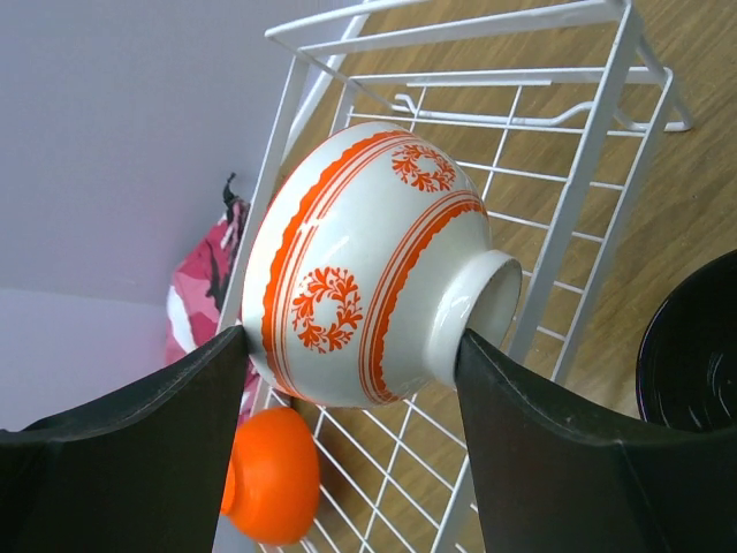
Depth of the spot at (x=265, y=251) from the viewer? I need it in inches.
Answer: 5.3 in.
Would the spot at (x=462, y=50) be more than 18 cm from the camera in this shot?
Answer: Yes.
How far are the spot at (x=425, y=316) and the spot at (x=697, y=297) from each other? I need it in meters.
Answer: 0.123 m.
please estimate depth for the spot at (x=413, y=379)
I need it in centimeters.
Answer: 14.6 cm.
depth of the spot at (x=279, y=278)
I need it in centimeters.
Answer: 13.1 cm.
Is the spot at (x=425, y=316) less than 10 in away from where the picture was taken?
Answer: Yes.
